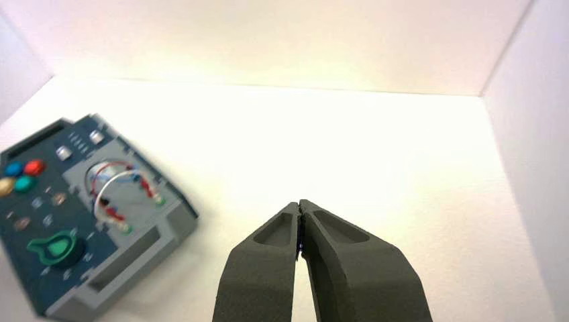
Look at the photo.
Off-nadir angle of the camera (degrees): 38
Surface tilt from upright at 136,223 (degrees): 90
